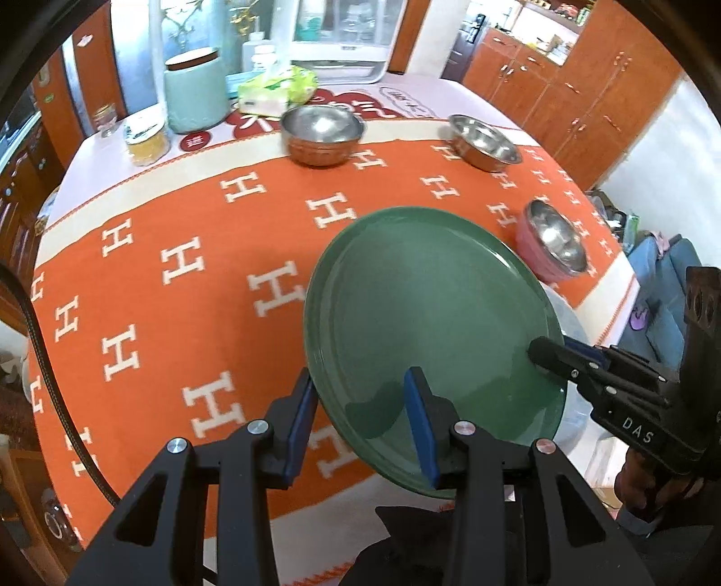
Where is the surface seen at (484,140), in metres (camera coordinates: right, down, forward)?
(0.248, -0.327, 0.436)

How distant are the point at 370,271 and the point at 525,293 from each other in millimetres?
117

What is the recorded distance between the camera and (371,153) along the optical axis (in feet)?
1.203

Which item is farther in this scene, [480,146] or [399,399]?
[480,146]

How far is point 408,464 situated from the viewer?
0.356 ft

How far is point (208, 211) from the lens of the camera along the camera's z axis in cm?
27.0

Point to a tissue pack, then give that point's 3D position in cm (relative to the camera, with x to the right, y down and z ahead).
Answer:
(275, 89), at (-13.3, -34.5, 32.7)

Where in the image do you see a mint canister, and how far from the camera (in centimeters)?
[194, 95], 27.1 centimeters

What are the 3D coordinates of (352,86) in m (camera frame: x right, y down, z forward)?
(-0.014, -0.501, 0.488)

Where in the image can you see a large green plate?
[429,315]

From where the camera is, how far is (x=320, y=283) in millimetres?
135

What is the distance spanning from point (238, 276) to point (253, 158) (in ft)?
0.617

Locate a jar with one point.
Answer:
[146,140]

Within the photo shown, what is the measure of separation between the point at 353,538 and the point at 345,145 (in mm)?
399

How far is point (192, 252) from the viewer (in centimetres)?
24.6

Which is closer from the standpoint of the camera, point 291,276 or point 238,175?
point 291,276

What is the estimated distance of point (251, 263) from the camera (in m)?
0.255

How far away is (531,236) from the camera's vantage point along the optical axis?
281 millimetres

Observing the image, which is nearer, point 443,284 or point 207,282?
point 443,284

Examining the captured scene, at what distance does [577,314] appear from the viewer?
32.6cm

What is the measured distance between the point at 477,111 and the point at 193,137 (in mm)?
702
